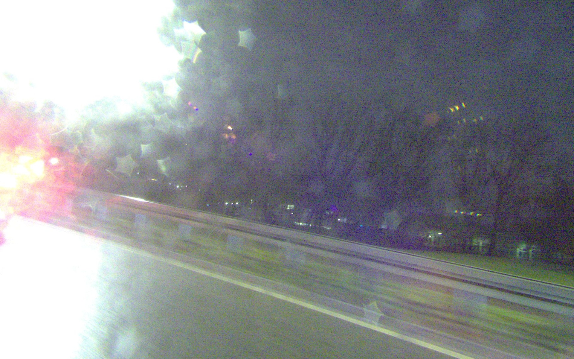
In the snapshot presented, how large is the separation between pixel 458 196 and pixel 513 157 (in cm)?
2051

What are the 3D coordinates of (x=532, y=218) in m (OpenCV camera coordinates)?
(38.05, 4.70, 45.96)

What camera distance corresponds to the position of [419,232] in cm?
5482

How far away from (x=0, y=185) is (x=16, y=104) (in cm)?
3690

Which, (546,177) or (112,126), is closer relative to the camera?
(112,126)

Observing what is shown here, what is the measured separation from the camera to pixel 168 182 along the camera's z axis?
49113mm

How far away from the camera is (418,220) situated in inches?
1811

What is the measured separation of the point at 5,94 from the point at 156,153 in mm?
17292

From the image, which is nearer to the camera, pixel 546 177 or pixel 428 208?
pixel 428 208

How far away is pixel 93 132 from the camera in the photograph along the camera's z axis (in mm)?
33834

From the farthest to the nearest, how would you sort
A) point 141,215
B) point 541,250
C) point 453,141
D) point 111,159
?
point 453,141 → point 541,250 → point 111,159 → point 141,215

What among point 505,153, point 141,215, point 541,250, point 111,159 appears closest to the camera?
point 141,215

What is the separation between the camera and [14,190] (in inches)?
197

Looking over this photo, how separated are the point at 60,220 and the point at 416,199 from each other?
4379 cm

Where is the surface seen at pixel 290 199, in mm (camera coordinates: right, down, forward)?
(327, 1728, 42199)

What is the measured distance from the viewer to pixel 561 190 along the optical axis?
44.3 meters

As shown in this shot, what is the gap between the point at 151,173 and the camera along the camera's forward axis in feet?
120

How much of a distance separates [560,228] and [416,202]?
2210 cm

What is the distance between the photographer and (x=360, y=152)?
7099cm

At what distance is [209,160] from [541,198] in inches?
1928

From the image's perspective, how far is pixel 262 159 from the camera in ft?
171

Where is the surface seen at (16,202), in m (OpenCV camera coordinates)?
(-4.70, 0.25, 5.11)

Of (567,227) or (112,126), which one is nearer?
(112,126)
